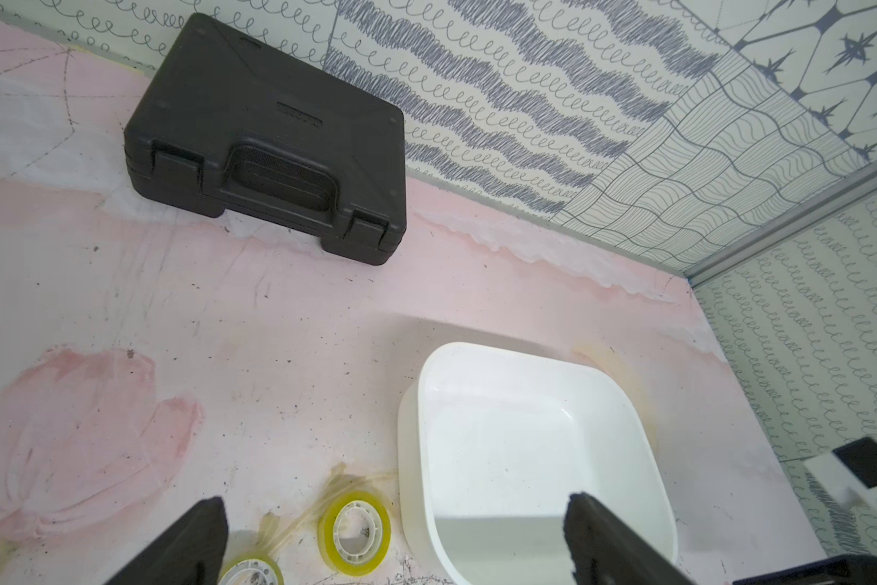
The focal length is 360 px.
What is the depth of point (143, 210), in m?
0.304
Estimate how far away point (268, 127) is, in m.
0.318
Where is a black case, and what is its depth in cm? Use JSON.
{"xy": [249, 135], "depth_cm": 30.7}
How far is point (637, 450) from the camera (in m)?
0.349
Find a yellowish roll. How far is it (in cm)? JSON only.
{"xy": [354, 529], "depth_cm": 26.3}
